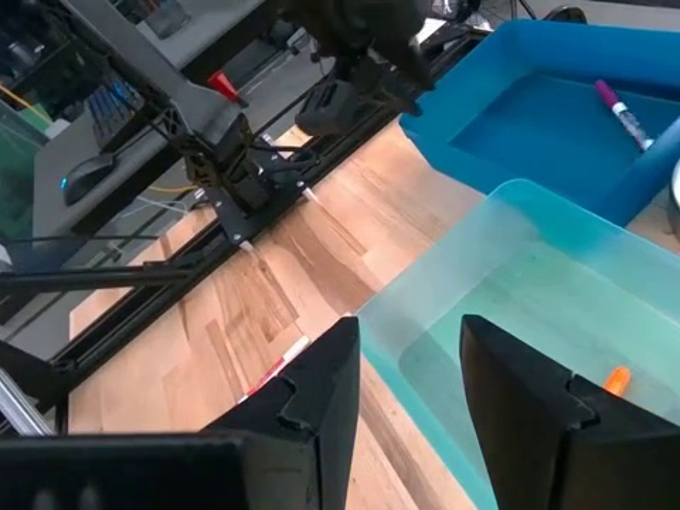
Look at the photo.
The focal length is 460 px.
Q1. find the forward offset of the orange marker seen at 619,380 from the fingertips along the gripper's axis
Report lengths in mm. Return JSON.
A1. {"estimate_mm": 156}

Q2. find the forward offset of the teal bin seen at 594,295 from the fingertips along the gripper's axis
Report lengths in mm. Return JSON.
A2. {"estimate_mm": 219}

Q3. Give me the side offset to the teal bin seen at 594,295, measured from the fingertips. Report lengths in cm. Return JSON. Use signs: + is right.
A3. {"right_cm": 15.8}

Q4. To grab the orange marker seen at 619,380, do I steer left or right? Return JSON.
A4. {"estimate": "right"}

